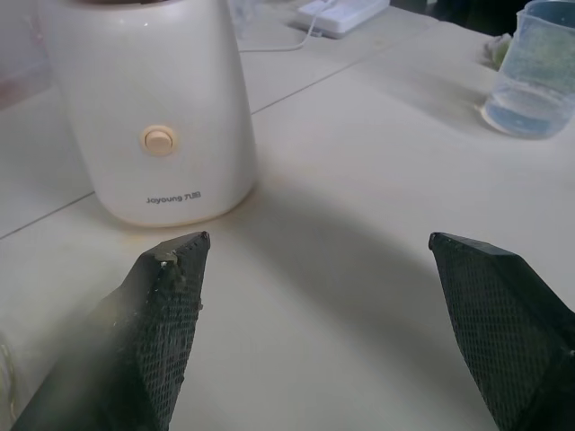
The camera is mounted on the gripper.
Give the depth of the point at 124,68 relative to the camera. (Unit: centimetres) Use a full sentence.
The point at 124,68 lies at roughly 19.1 cm from the camera.
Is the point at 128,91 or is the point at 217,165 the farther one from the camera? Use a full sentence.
Measured from the camera, the farther of the point at 128,91 and the point at 217,165 is the point at 217,165.
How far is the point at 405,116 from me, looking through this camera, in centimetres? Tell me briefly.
The depth at the point at 405,116 is 39.5 cm.
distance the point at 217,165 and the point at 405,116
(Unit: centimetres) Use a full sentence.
The vector from the point at 217,165 to the point at 405,116 has a length of 24.8 cm.
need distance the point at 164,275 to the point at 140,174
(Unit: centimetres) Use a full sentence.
The point at 164,275 and the point at 140,174 sit about 18.5 cm from each other.
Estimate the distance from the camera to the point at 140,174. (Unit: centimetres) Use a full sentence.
Along the camera's viewing axis, the point at 140,174 is 23.3 cm out.
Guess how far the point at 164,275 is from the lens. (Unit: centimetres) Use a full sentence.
The picture puts the point at 164,275 at a depth of 6.7 cm.
